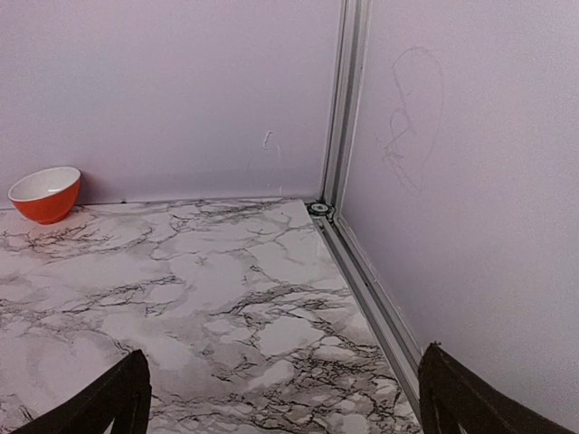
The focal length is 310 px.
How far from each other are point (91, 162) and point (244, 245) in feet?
0.942

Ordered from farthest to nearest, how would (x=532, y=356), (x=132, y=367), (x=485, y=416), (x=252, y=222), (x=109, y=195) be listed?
1. (x=109, y=195)
2. (x=252, y=222)
3. (x=532, y=356)
4. (x=132, y=367)
5. (x=485, y=416)

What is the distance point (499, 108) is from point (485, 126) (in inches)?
0.83

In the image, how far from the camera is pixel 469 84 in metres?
0.216

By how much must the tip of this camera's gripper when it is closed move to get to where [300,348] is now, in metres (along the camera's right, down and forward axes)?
(0.015, 0.060, 0.150)

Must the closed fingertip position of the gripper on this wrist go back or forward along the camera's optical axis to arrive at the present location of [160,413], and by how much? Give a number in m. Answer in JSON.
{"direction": "forward", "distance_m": 0.084}

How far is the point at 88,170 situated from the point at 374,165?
43.3 centimetres

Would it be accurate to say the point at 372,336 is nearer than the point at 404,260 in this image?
Yes

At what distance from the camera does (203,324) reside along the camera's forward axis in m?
0.258

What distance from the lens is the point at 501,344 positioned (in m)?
0.186

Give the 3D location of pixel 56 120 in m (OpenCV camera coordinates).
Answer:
(-0.348, -0.145, 0.381)

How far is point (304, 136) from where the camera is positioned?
0.479m

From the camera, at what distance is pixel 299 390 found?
208 millimetres

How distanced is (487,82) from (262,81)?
0.311 metres

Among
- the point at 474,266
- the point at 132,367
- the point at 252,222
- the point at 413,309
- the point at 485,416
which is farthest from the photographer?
the point at 252,222

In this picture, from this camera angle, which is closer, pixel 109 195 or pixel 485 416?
pixel 485 416

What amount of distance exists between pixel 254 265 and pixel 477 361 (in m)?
0.244

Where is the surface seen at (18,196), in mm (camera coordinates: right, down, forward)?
(-384, -26, 342)

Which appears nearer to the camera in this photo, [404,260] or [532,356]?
[532,356]

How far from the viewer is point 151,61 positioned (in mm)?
378

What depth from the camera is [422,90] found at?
0.283m

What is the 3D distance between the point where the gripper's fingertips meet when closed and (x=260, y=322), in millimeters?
180

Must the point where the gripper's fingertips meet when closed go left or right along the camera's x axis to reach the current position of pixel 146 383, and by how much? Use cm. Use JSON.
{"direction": "left", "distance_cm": 4.7}

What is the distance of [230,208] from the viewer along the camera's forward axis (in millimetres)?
445

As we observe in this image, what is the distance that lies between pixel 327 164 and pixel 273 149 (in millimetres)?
91

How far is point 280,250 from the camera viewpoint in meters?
0.364

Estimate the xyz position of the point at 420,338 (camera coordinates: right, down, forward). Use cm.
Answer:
(14.9, 13.4, 29.5)
